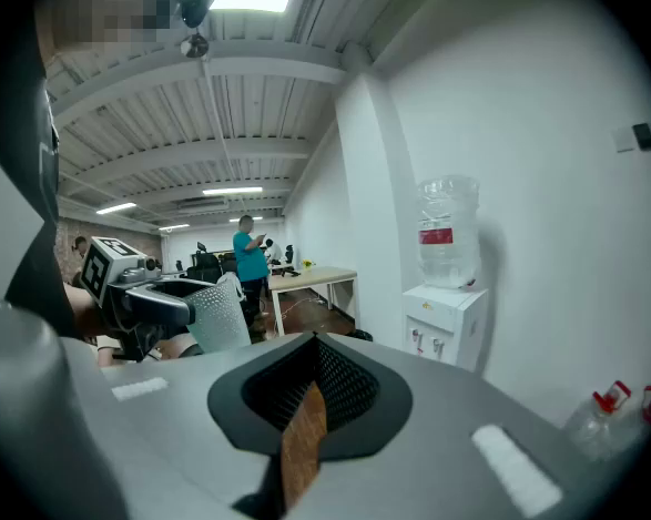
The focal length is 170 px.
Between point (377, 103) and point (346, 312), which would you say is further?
point (346, 312)

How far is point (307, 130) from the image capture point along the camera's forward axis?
97.09 inches

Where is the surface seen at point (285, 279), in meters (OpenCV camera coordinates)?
(-0.452, 0.229, 1.865)

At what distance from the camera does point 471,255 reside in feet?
1.857

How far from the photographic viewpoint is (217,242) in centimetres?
427.5

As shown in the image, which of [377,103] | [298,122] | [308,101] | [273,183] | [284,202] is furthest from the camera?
[284,202]

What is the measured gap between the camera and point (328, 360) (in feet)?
0.292

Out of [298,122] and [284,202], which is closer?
[298,122]

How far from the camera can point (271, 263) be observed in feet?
11.233

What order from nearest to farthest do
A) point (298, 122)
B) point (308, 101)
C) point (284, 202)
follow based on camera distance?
point (308, 101) < point (298, 122) < point (284, 202)

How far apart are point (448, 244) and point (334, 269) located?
64.84 inches

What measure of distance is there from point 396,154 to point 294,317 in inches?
91.87

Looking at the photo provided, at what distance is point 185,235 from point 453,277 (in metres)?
5.718

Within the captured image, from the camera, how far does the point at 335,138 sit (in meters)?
1.947

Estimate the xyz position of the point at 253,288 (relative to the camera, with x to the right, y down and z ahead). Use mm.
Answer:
(-942, 384, 2081)

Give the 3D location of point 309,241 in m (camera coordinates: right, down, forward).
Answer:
(-0.292, -0.355, 3.125)

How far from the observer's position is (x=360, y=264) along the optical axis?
1.443m

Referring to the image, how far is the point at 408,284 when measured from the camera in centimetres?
105.0

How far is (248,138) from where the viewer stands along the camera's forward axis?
2.350m

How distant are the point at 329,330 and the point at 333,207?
1.600 meters

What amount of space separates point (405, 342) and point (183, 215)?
5.392 m

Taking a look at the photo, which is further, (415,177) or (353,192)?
(353,192)

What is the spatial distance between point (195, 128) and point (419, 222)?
10.550 feet
